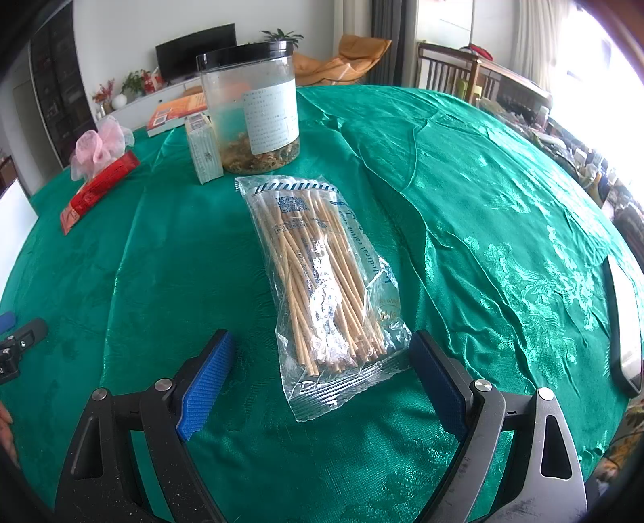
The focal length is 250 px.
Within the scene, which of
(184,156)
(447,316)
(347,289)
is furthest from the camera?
(184,156)

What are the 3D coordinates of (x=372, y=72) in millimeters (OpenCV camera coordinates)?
(571, -2131, 2184)

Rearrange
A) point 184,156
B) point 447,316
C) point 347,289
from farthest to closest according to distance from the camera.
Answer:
point 184,156 → point 447,316 → point 347,289

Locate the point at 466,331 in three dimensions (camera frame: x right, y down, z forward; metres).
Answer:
(0.142, 0.068, 0.211)

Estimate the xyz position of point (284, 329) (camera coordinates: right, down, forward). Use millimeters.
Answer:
(-19, 34, 121)

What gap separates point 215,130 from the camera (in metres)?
0.331

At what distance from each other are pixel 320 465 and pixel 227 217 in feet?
0.985

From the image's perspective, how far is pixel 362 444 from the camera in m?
0.155

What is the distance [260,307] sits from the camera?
9.19 inches

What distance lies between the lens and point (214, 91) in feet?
0.900

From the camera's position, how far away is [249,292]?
243mm

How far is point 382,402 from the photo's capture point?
17.6cm

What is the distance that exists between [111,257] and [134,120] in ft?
10.566

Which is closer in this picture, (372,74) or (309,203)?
(309,203)

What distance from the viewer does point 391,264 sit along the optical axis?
0.859ft

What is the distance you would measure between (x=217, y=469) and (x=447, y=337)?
23.4 cm

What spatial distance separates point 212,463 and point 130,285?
0.745ft

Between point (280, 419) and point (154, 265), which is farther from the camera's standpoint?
point (154, 265)

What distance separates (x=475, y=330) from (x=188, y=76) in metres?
3.475

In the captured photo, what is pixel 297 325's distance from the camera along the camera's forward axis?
0.392ft

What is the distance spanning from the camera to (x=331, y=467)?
14.3cm

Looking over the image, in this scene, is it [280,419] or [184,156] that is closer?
[280,419]

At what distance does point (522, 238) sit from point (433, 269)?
0.195 metres
